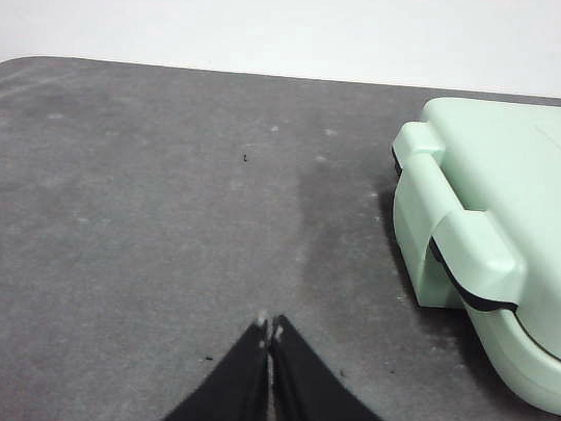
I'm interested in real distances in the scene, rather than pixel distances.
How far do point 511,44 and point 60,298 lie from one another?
66.5cm

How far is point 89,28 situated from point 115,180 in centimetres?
35.6

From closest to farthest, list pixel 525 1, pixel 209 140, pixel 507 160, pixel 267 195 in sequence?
pixel 507 160, pixel 267 195, pixel 209 140, pixel 525 1

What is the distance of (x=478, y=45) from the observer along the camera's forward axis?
0.674 metres

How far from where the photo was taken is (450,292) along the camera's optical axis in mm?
285

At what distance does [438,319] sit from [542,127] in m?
0.164

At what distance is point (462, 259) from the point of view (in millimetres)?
232

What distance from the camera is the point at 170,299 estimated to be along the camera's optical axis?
0.288 meters

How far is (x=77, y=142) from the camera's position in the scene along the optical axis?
17.90 inches

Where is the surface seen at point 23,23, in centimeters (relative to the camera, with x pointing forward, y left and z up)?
(64.4, 35.1, 25.5)

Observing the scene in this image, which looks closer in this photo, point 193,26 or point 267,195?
point 267,195

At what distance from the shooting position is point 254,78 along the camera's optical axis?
67.9 cm

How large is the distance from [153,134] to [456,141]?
302mm

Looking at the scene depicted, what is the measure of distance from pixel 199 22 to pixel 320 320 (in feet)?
1.658

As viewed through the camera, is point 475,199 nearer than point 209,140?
Yes

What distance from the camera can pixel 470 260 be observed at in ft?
0.746

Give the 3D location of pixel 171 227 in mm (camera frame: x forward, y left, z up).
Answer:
(353, 82, -13)

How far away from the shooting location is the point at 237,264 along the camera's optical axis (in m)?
0.323

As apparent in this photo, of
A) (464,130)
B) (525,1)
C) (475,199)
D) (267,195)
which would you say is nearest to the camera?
(475,199)

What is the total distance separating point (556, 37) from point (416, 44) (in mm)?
193

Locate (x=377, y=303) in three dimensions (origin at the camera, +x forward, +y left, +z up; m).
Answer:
(0.303, -0.062, -0.059)

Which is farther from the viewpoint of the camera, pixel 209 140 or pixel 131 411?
pixel 209 140

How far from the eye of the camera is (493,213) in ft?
0.823
